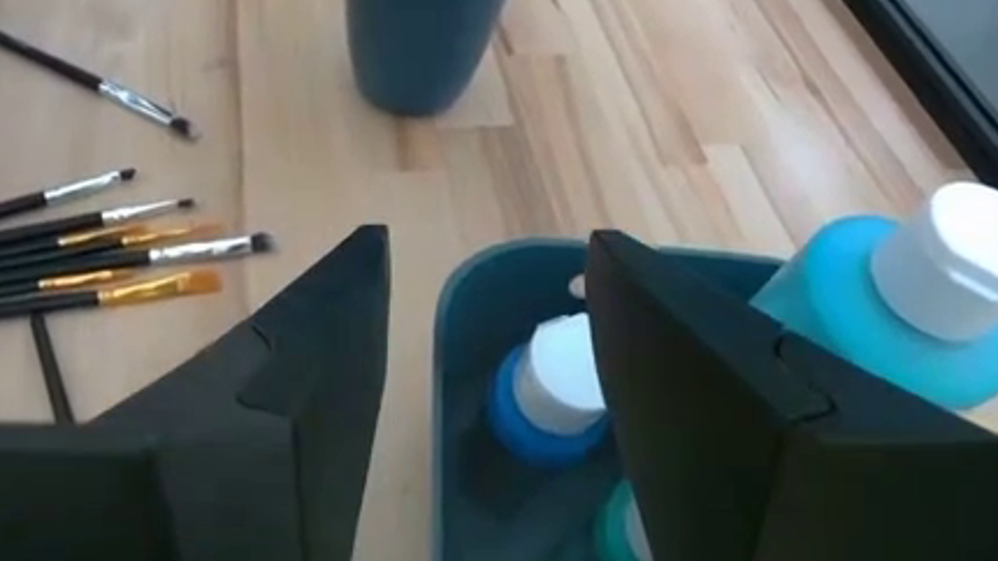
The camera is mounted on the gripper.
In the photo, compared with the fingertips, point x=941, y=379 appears lower.
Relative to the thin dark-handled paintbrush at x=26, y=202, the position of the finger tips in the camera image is lower.
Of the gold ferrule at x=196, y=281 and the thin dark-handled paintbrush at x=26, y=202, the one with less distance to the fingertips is the gold ferrule.
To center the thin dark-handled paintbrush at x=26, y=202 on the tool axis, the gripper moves 17.9 cm left and 6.2 cm down.
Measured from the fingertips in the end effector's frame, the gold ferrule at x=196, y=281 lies 10.5 cm left, 8.8 cm down and 17.2 cm forward.
